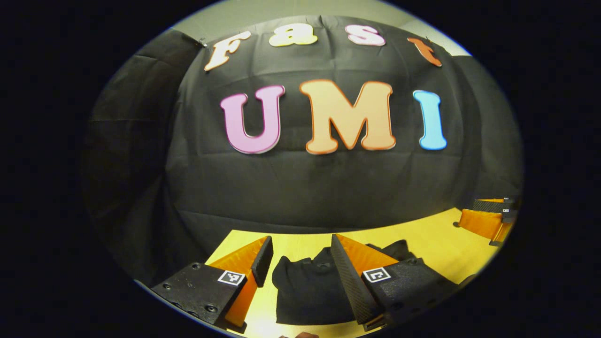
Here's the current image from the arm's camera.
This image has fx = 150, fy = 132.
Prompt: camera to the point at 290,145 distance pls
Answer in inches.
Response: 20.8in

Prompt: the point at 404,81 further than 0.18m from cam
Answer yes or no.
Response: Yes

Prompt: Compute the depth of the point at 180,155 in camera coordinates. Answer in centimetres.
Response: 56.8cm

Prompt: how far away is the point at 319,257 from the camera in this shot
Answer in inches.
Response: 13.2in

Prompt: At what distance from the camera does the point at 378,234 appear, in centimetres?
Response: 42.5cm

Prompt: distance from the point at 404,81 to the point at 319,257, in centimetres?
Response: 80.8cm

